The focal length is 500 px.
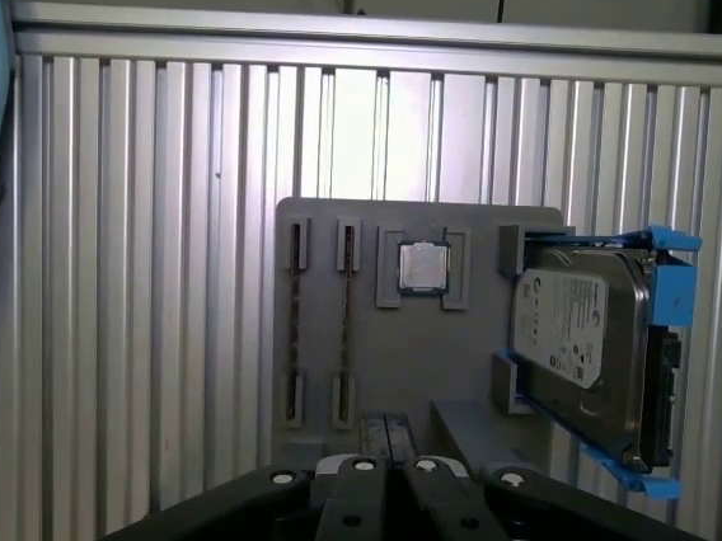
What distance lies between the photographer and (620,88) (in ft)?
1.199

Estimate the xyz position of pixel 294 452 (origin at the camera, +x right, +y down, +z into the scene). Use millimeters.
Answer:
(-48, 131, 357)

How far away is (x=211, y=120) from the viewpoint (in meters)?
0.358

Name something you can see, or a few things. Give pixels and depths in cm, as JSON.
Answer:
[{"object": "hard drive label", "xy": [563, 324], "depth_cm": 28.4}]

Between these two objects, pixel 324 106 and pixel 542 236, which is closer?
pixel 542 236

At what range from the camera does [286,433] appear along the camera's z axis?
362 millimetres

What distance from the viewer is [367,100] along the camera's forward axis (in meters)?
0.359

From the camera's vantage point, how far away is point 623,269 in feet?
0.761

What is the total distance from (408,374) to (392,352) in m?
0.020

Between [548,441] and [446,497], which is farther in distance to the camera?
[548,441]

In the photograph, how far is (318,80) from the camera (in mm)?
357

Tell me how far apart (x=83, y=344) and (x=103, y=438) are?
7.3cm

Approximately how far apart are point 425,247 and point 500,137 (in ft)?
0.325

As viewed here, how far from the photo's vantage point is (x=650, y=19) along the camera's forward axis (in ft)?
3.737

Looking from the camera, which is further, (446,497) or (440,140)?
(440,140)

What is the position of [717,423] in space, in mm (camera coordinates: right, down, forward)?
(272, 117, 386)

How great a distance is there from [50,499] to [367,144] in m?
0.360

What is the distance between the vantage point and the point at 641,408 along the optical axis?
0.221m
